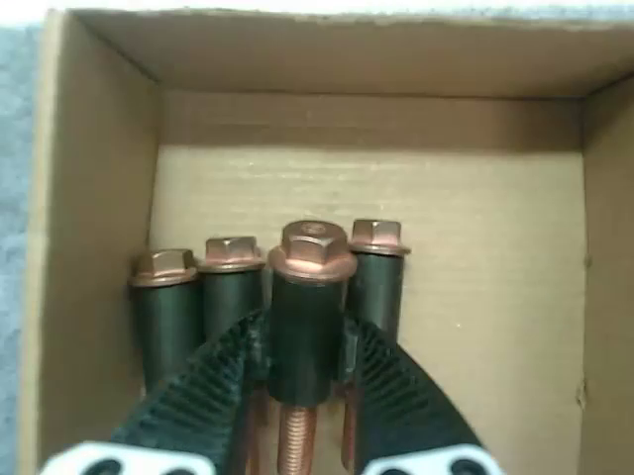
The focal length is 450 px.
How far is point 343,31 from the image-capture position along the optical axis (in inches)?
4.17

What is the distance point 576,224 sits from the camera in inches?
5.81

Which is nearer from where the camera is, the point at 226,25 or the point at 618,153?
the point at 226,25

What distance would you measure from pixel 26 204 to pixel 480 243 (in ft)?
0.495

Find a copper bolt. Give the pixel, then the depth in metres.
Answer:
(313,247), 0.105 metres

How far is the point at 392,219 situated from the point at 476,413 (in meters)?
0.069

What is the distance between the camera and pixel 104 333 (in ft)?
0.380

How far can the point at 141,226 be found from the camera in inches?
5.22

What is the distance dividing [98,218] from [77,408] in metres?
0.045

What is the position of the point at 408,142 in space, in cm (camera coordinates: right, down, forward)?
(2.7, -3.2, 14.8)

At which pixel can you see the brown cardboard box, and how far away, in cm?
(100, 148), 10.9 cm

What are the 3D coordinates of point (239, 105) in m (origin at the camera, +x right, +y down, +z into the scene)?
(-0.030, -0.044, 0.148)

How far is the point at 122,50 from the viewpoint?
0.381ft

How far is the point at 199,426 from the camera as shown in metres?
0.083

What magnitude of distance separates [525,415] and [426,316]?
0.045 meters

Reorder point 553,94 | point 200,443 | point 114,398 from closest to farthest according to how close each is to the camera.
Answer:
point 200,443 → point 114,398 → point 553,94

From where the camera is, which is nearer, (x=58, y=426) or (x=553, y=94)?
(x=58, y=426)

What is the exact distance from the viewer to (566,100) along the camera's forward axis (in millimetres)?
148

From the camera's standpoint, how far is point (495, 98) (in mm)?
147
